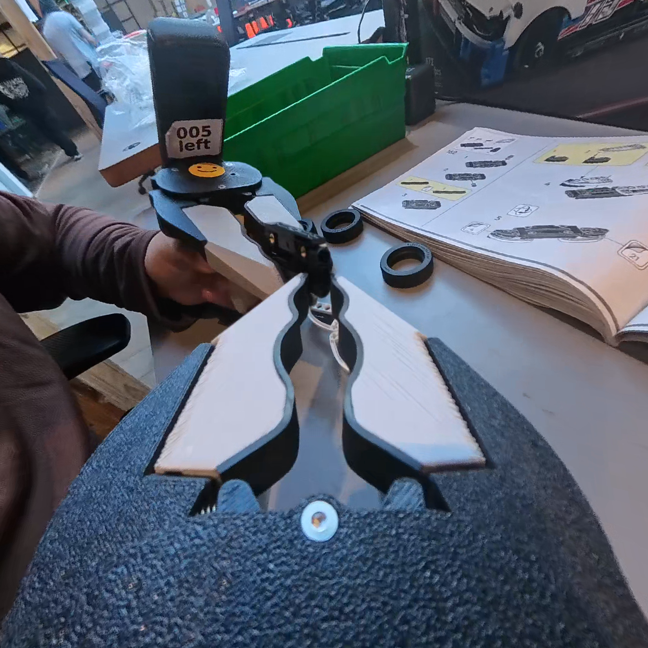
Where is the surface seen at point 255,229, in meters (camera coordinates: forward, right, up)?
(0.210, -0.045, 0.062)

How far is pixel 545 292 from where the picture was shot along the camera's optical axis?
0.676 ft

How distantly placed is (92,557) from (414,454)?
0.057 meters

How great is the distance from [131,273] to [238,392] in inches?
11.23

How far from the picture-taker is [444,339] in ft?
0.745

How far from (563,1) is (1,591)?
2.017 ft

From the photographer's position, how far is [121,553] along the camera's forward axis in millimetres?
52

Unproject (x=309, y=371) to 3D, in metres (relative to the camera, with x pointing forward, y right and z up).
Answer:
(0.245, -0.011, -0.034)

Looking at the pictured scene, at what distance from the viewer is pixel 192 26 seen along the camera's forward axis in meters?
0.182

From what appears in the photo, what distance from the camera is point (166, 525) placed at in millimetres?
56

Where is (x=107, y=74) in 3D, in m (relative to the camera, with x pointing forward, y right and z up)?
(0.657, -0.451, 0.519)

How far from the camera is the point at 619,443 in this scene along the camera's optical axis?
162mm

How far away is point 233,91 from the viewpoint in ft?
2.244

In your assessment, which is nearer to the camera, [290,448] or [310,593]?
[310,593]

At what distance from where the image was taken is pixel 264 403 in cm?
7.7

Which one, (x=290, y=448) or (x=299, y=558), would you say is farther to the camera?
(x=290, y=448)

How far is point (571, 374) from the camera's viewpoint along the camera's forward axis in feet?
0.616

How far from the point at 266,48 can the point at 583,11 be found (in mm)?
1000

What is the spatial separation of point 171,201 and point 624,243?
27.8 cm

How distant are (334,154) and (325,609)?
1.456 feet
